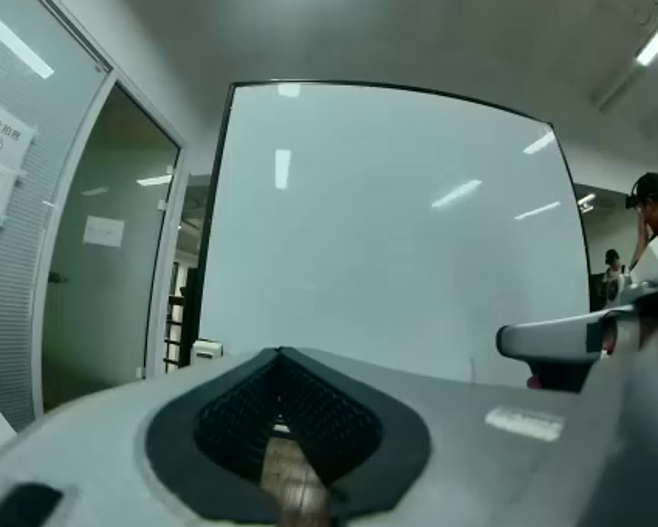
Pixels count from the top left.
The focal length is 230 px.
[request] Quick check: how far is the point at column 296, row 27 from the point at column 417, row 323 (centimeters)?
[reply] Roughly 218.3 centimeters in a straight line.
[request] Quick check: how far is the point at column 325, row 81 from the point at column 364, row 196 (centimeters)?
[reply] Roughly 38.4 centimeters in a straight line.
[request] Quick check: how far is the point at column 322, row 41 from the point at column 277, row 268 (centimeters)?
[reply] Roughly 207.5 centimeters in a straight line.
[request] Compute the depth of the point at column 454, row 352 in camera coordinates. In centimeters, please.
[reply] 52.7 centimeters, roughly.
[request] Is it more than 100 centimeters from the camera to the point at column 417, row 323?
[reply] No
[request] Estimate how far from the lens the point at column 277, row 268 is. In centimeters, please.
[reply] About 50.0 centimeters from the camera.
